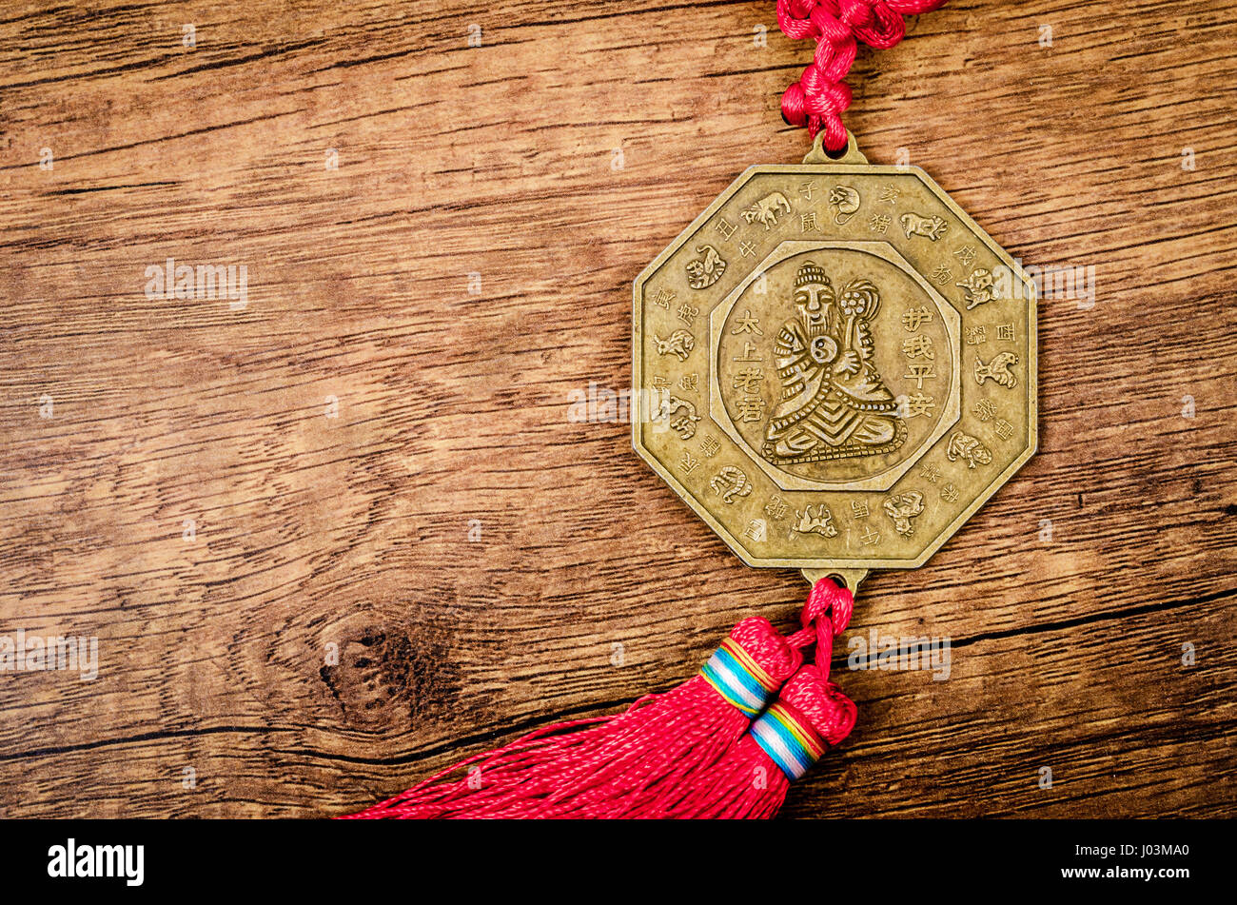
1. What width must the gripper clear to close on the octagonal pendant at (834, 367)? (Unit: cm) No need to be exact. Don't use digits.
six centimetres
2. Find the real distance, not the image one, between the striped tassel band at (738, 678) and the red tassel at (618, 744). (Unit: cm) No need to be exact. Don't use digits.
two centimetres
